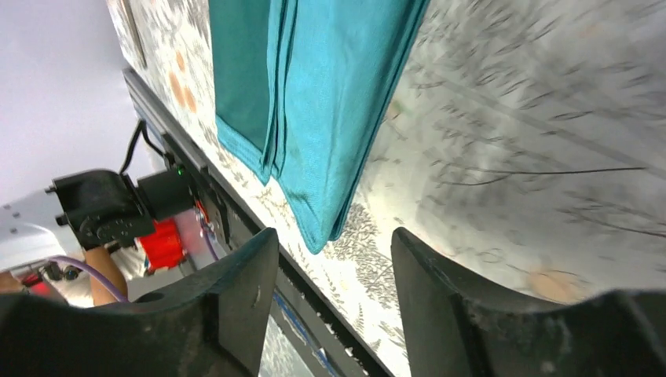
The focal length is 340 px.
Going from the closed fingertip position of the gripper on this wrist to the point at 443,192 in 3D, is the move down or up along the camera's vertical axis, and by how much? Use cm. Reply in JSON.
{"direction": "up", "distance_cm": 1.8}

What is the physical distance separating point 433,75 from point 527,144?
1.58 inches

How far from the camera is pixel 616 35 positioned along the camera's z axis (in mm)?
79

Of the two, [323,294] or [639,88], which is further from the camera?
[323,294]

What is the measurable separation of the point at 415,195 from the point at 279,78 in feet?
0.34

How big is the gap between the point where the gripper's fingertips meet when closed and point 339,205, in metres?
0.04

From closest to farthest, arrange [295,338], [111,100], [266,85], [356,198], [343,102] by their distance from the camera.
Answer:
[343,102]
[356,198]
[266,85]
[295,338]
[111,100]

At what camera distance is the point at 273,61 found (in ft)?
0.62

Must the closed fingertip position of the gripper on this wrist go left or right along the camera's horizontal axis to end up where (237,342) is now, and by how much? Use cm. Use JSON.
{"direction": "left", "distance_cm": 2.7}

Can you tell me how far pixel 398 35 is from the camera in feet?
0.40

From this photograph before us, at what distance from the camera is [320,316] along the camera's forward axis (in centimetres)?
30.1

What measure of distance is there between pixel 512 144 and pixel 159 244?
90.9 centimetres

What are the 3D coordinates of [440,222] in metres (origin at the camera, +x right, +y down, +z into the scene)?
(0.045, 0.013, 0.146)

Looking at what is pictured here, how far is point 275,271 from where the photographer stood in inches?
5.79

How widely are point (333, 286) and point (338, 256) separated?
0.04 m

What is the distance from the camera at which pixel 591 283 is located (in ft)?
0.35

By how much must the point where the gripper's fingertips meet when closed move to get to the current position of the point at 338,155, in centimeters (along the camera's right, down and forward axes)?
(0.2, -3.6, 1.5)

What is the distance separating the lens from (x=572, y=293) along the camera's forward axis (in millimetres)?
112

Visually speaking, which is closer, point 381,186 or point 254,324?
point 254,324

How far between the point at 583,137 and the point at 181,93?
0.38 metres

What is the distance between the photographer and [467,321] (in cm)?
6.6

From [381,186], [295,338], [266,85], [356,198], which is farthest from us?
[295,338]

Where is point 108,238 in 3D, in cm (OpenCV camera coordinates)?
(-26.6, 5.4, 39.3)

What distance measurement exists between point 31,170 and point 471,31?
0.77 metres

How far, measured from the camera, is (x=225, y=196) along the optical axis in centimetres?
39.4

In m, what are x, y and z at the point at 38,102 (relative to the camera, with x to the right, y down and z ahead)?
(-0.493, -0.149, 0.557)

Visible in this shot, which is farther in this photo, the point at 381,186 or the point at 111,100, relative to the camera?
the point at 111,100
